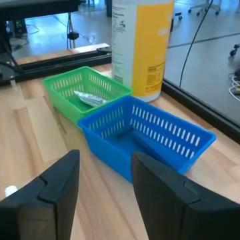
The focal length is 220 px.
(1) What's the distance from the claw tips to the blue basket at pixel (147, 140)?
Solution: Approx. 10.2 in.
